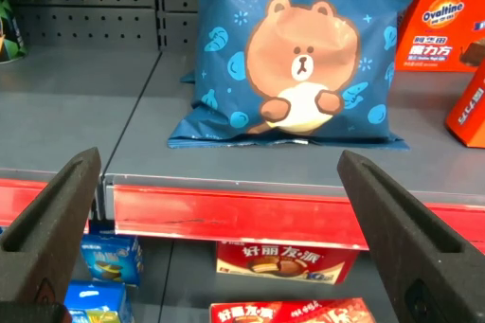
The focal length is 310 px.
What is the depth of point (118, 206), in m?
0.25
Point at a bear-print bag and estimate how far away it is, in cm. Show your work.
Location: (294, 65)
Endpoints: (194, 72), (393, 72)
Size in pixels = 393 - 194 = 199 px
True size: about 16.6 cm
Depth = focal length * true size / size in pixels = 310 * 16.6 / 199 = 25.9 cm
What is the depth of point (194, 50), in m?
0.47
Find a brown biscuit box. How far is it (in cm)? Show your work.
Location: (305, 263)
Endpoints: (217, 258), (350, 267)
Size in pixels = sqrt((350 - 217)^2 + (267 - 258)^2) = 133 px
True size: about 26.7 cm
Depth = focal length * true size / size in pixels = 310 * 26.7 / 133 = 62.2 cm
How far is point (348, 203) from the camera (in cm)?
23.5
